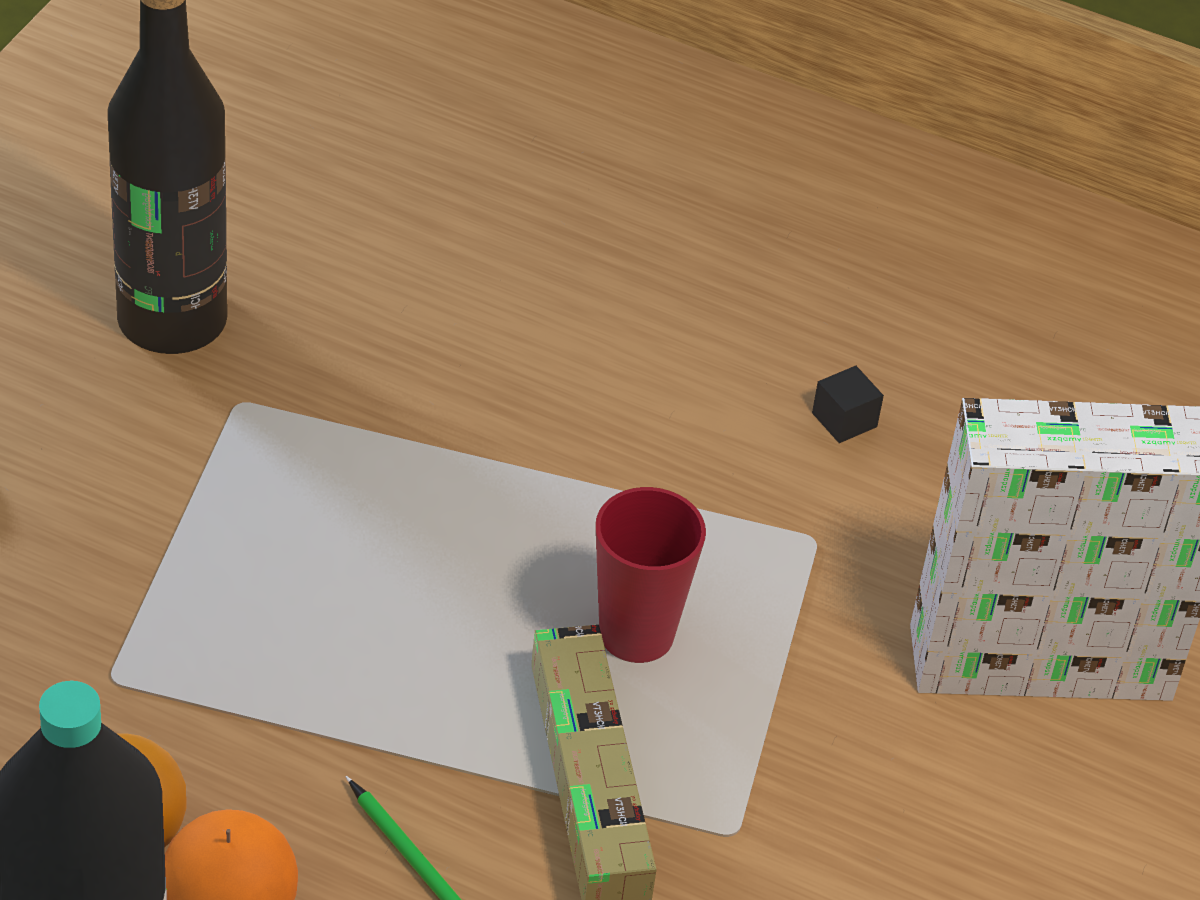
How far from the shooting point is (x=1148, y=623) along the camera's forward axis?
6.546 feet

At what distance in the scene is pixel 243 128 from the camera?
2.357 m

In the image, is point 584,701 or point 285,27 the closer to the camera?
point 584,701

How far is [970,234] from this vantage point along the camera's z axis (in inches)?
92.11

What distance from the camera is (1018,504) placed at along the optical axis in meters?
1.911

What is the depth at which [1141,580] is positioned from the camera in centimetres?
196.5

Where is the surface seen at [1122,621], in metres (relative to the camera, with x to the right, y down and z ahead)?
(0.325, 0.107, 1.993)

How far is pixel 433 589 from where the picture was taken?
6.779 feet

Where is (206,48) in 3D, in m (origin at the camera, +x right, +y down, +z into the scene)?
(-0.297, -0.303, 2.415)

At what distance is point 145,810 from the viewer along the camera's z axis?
1.637 m

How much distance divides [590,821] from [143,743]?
0.880 feet

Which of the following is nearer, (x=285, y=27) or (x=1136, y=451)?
(x=1136, y=451)

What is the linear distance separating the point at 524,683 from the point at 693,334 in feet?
1.121

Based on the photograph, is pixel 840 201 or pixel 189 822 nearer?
pixel 189 822

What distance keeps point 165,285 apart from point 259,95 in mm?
285

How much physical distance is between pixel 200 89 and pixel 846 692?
566mm

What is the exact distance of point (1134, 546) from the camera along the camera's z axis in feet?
6.369
